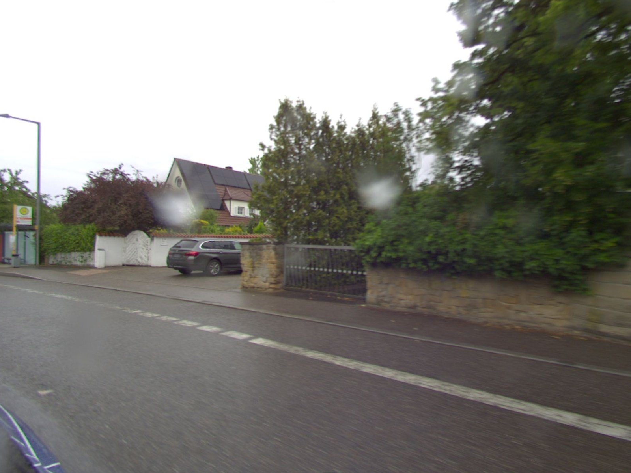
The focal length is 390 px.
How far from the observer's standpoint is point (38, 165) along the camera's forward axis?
23318mm

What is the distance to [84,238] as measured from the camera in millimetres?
20327

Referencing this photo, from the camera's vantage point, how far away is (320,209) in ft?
40.9

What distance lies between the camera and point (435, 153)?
812 centimetres

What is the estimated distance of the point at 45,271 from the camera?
19.3 m

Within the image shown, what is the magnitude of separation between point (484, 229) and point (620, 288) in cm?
197

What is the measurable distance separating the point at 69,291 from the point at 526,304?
12741 mm

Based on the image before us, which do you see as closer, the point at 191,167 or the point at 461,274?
the point at 461,274

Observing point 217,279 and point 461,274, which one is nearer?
point 461,274

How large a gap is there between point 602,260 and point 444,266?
7.65ft

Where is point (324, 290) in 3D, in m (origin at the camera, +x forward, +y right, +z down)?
(10.69, 0.26, 1.43)

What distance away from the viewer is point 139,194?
67.1 feet

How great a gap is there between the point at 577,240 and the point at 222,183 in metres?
41.8

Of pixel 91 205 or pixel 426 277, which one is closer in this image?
pixel 426 277

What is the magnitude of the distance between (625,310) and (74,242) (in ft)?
75.2

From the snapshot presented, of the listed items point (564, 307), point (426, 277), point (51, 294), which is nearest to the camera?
point (564, 307)

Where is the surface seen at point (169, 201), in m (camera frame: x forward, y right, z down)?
(20.76, -7.55, -1.78)

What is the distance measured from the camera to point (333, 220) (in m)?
11.4

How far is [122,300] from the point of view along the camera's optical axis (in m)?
10.0

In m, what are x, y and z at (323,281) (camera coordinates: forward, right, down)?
(11.26, 0.23, 1.25)

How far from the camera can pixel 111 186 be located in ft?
66.3

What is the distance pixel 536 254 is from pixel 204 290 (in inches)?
338

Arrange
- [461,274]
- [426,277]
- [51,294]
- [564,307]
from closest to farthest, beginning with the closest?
[564,307] < [461,274] < [426,277] < [51,294]
